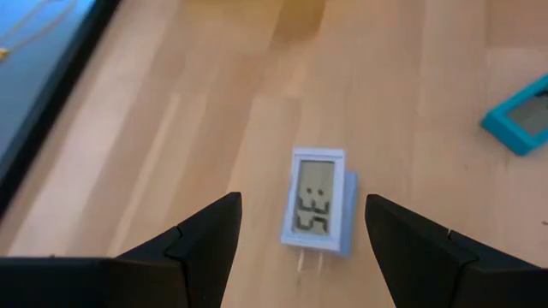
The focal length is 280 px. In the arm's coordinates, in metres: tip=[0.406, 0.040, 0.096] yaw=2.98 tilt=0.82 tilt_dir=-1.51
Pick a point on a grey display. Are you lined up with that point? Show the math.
Grey display: pixel (317, 205)
Going straight down, the gripper lands at: (318, 232)
Offset right in the image ≈ 0.001 m
Offset up in the image ≈ 0.015 m
Image right, in the arm's axes = (cos(yaw), sin(yaw)) = (cos(2.98), sin(2.98)) = (-0.987, 0.161)
Image up, in the arm's axes = (-sin(yaw), cos(yaw)) = (-0.161, -0.987)
Move = offset right · image right + offset up · image up = 0.001 · (-0.987, 0.161) + 0.015 · (-0.161, -0.987) = (-0.003, -0.015) m
Goal = tip + move = (0.406, 0.040) + (-0.003, -0.015) = (0.403, 0.025) m
Distance to move = √((-0.003)² + (-0.015)²) = 0.015 m
Lined up (within 0.02 m)? 0.015 < 0.02, so yes
